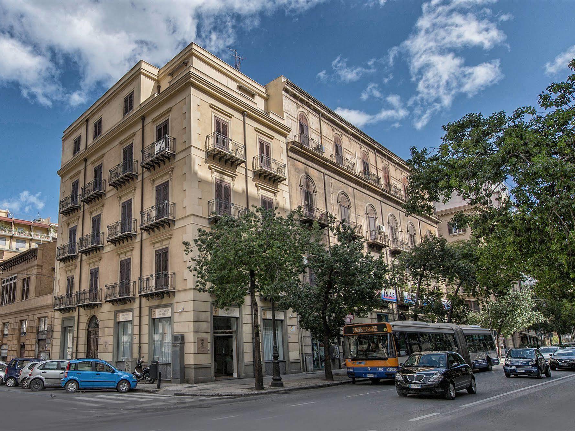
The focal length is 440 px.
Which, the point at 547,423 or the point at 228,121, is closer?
the point at 547,423

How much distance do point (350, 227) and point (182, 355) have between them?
39.0 feet

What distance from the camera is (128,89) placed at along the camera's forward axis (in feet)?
102

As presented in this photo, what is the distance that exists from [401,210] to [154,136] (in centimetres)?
2680

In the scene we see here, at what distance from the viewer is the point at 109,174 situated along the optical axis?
3099 centimetres

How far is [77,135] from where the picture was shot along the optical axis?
119 feet

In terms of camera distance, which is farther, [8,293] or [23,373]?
[8,293]

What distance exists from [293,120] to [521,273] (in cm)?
2036

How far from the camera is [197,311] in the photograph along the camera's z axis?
23.0m

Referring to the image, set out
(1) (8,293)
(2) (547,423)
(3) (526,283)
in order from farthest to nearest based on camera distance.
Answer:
(3) (526,283), (1) (8,293), (2) (547,423)

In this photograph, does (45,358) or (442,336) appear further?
(45,358)

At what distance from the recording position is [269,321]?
2767cm

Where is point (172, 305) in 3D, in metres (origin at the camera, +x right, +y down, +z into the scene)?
(-6.27, 4.89, 24.12)

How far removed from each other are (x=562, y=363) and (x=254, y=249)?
2255cm

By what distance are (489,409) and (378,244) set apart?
2724 centimetres

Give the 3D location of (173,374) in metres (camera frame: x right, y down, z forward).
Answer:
(-5.85, 8.19, 22.70)

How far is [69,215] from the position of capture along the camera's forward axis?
34.9 metres

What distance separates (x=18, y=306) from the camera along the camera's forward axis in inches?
1559

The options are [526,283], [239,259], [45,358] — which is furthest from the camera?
[526,283]

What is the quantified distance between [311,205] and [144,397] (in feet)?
61.8

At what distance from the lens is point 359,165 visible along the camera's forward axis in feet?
136

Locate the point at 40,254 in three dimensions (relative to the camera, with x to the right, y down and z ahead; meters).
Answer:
(-21.98, 3.48, 39.33)

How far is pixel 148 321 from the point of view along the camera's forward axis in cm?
2524
